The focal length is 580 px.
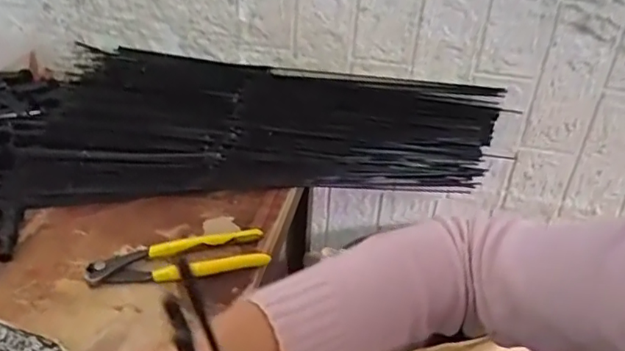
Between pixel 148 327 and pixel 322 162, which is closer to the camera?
pixel 148 327

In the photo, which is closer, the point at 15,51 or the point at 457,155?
the point at 457,155

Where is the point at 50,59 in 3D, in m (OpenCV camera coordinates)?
(-0.365, -0.162, 0.805)

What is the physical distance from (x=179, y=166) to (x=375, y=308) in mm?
352

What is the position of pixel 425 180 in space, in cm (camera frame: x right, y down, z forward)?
(13.4, 0.6, 68.4)

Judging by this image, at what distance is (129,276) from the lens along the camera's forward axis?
52.7cm

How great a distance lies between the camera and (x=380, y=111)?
2.336ft

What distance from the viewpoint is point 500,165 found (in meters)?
0.771

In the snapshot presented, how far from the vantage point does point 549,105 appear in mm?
727

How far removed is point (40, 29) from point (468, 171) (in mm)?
597

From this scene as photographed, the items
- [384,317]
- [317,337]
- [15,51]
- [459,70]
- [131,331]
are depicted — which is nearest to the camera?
[317,337]

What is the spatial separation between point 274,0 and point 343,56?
0.107 metres

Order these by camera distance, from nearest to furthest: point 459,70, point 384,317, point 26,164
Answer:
point 384,317, point 26,164, point 459,70

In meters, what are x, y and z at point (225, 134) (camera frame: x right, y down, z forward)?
(-0.103, -0.048, 0.682)

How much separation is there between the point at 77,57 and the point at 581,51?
0.651 m

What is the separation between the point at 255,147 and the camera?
676 millimetres

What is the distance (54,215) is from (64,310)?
0.444ft

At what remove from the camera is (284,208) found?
2.065 feet

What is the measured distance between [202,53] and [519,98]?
1.350 feet

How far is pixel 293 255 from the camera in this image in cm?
78.0

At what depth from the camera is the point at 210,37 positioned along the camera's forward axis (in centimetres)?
74.6

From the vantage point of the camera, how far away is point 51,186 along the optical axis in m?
0.628
